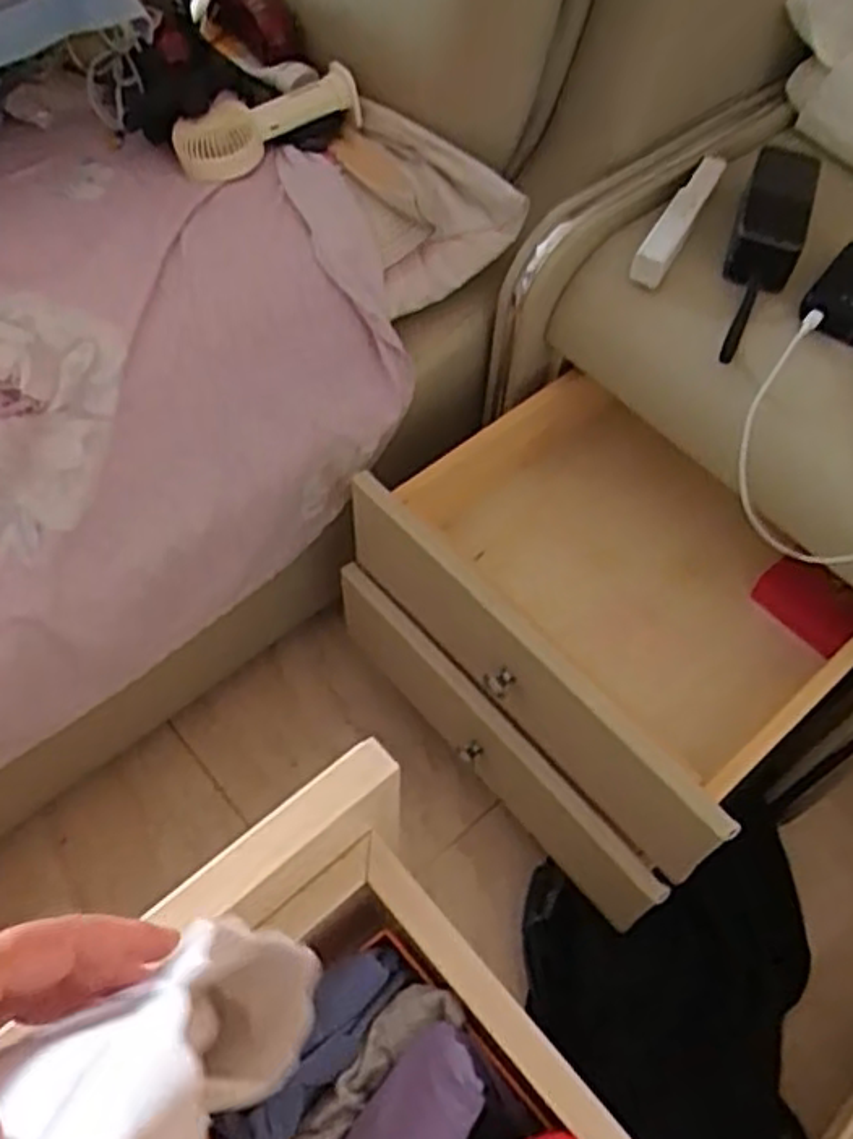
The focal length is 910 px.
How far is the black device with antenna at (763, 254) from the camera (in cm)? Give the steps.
Opposite edges: (790, 149), (729, 363)
Actual size ≈ 18.3 cm
Size in the image = √((790 - 729)² + (363 - 149)²) = 223 px
Distance from the camera = focal length · actual size / size in the image = 910 · 18.3 / 223 = 74.7 cm
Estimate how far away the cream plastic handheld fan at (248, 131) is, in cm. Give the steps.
Opposite edges: (177, 160), (355, 84)
Actual size ≈ 17.6 cm
Size in the image = √((355 - 177)² + (160 - 84)²) = 194 px
Distance from the camera = focal length · actual size / size in the image = 910 · 17.6 / 194 = 82.6 cm
